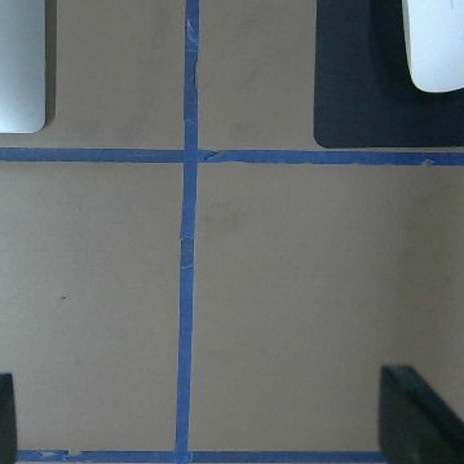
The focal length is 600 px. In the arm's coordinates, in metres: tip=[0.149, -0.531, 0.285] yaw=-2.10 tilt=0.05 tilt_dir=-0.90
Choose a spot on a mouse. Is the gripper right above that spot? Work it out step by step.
Mouse: pixel (443, 8)
Going straight down, the gripper lands at: (159, 219)
Offset right in the picture ≈ 0.195 m
Offset up in the picture ≈ 0.145 m
Picture right, in the arm's axes = (cos(yaw), sin(yaw)) = (cos(-2.10), sin(-2.10)) = (-0.505, -0.863)
Picture up, in the arm's axes = (-sin(yaw), cos(yaw)) = (0.863, -0.505)
Move = offset right × picture right + offset up × picture up = 0.195 × (-0.505, -0.863) + 0.145 × (0.863, -0.505) = (0.027, -0.242) m
Goal = tip + move = (0.149, -0.531) + (0.027, -0.242) = (0.176, -0.773) m
Length of the move = √(0.027² + (-0.242)²) = 0.244 m
Lined up (within 0.02 m)? 0.244 ≥ 0.02, so no
